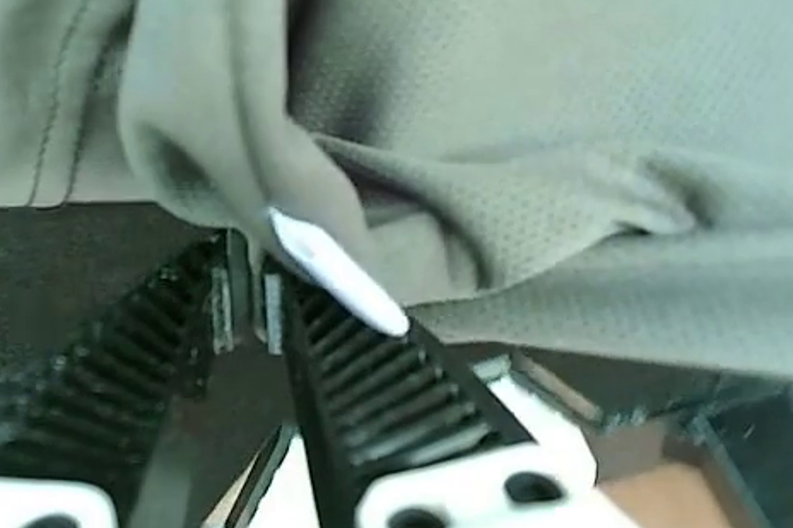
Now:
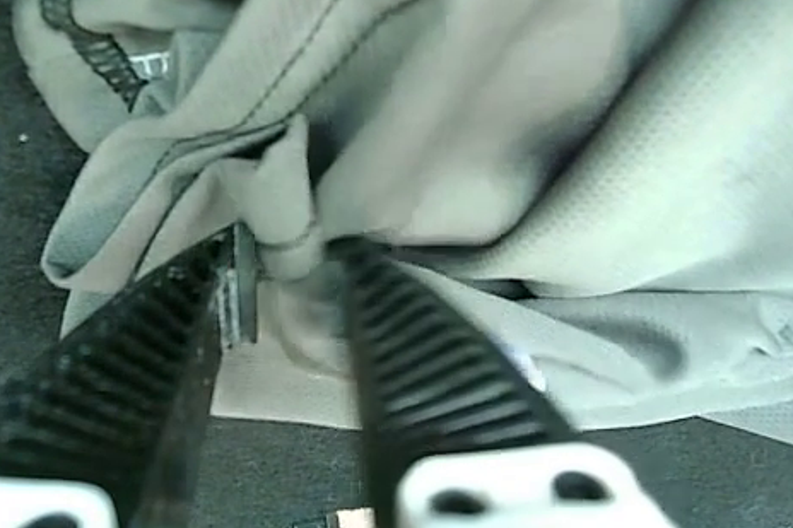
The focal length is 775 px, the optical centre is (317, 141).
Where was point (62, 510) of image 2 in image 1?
on the gripper
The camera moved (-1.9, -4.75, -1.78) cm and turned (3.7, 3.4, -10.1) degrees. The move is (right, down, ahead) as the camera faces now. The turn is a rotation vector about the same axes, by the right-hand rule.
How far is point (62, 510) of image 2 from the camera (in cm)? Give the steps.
Same point in image 1: it moves with the camera, so can't triangulate
Depth ~ 7.2 cm
